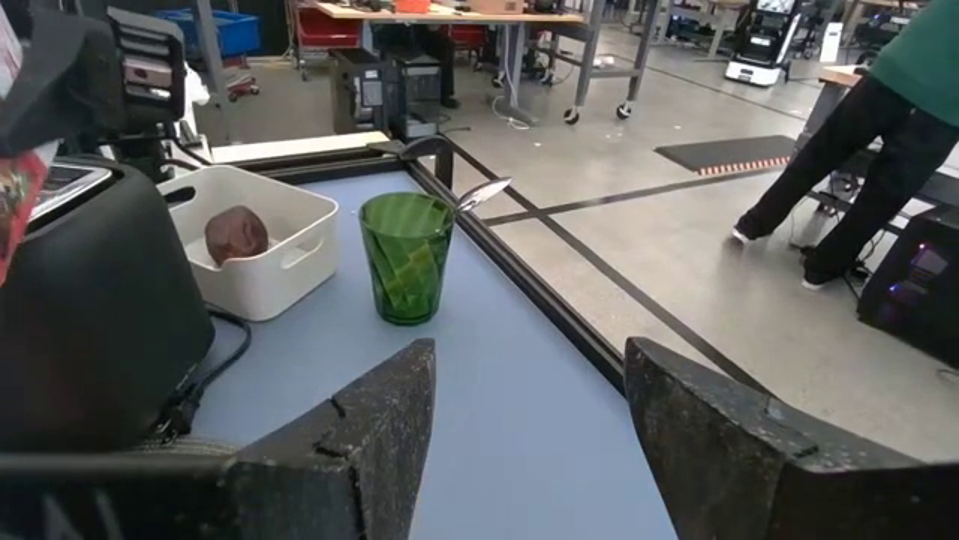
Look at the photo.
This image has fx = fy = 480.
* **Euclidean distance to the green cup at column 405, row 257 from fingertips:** 33.2 centimeters
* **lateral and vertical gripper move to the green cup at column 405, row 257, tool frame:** 8.0 centimeters left, then 8.3 centimeters down
